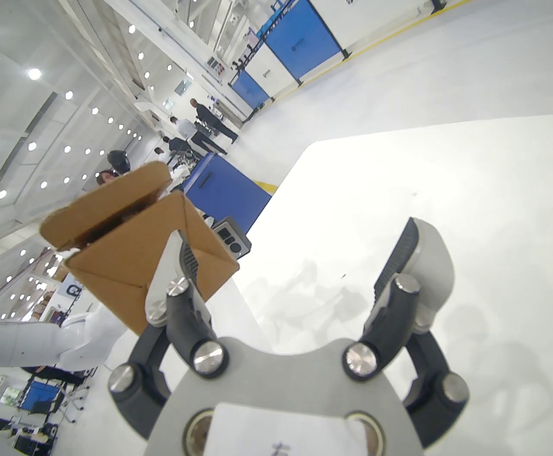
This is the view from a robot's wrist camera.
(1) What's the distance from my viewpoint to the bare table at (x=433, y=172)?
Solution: Measured from the camera, the bare table at (x=433, y=172) is 0.389 metres away.
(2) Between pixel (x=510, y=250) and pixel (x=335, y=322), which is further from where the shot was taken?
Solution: Comparing how far pixel (x=335, y=322) and pixel (x=510, y=250) are from the camera, the farther is pixel (x=335, y=322).
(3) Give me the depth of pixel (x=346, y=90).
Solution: Pixel (x=346, y=90) appears at a camera distance of 2.599 metres.
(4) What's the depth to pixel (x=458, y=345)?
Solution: Measured from the camera, pixel (x=458, y=345) is 0.236 metres away.
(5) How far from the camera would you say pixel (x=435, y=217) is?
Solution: Along the camera's viewing axis, pixel (x=435, y=217) is 0.341 metres out.
